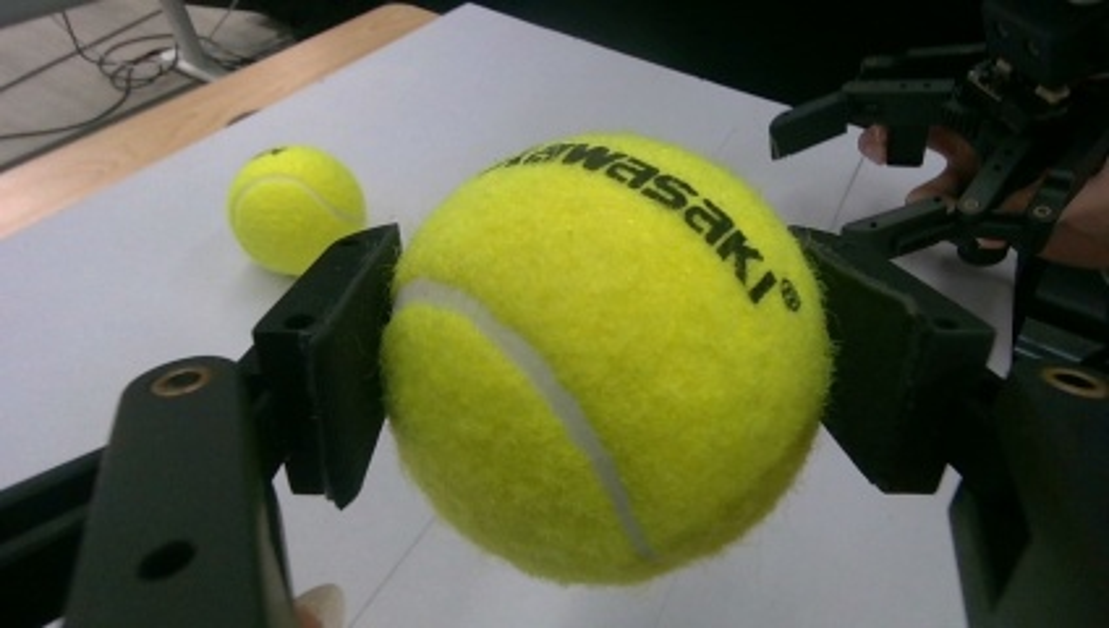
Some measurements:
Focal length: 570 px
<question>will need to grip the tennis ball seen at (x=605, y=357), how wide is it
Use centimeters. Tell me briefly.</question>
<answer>Probably around 5.4 cm.</answer>
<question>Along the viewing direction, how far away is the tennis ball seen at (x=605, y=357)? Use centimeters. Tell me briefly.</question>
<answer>About 5.5 cm.</answer>
